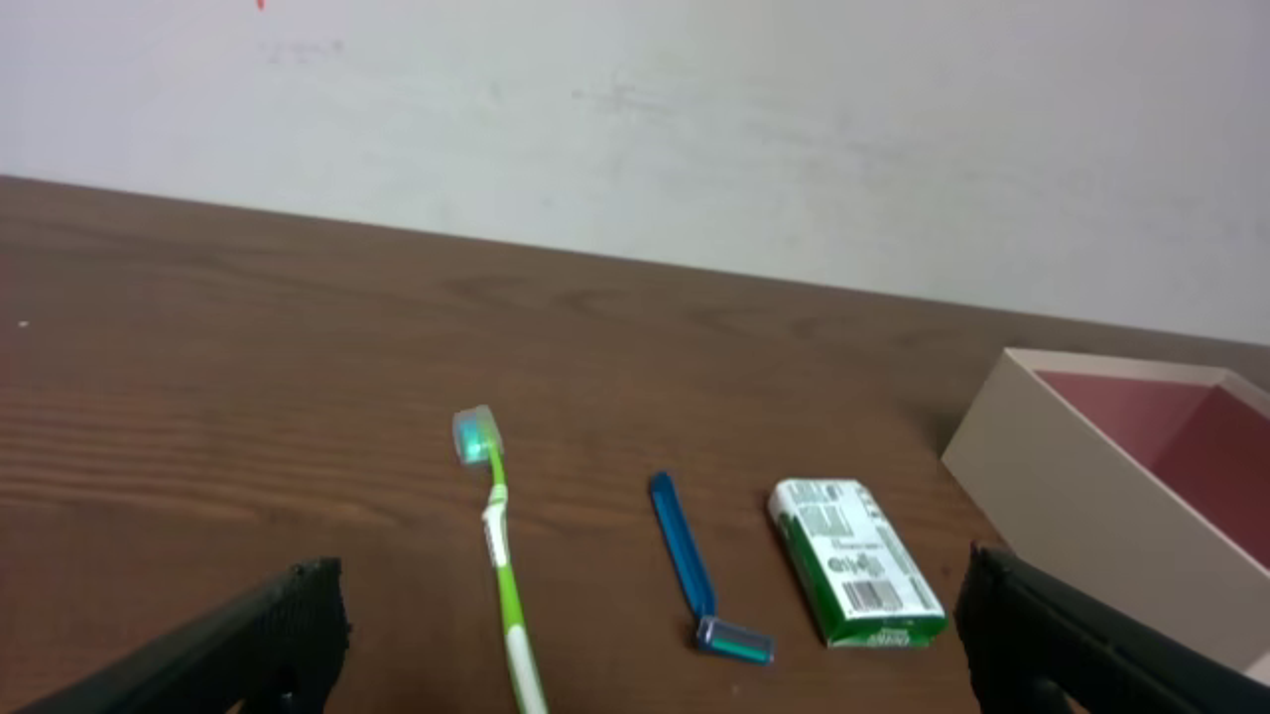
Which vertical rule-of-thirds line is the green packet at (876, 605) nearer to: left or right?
right
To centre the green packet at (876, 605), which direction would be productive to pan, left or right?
right
